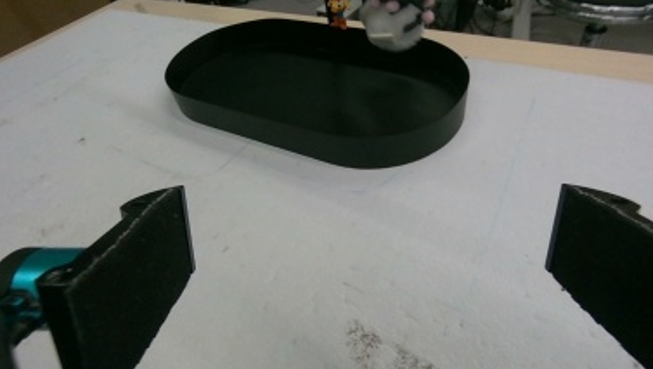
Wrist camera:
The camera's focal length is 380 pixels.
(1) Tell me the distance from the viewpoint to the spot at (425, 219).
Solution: 0.238 metres.
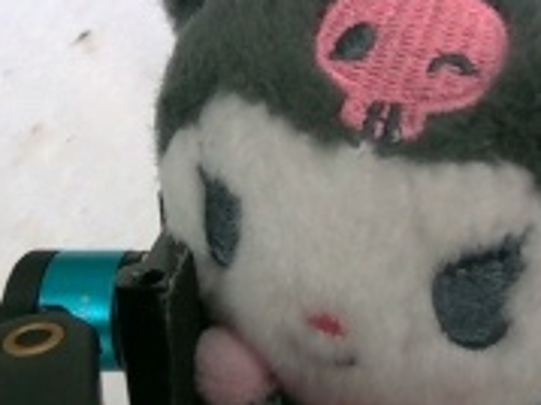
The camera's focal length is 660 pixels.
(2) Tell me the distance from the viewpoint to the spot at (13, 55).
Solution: 0.332 metres.
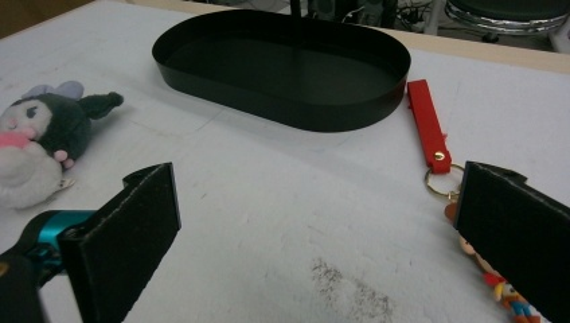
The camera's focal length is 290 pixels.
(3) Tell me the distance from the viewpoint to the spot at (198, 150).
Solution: 0.256 metres.
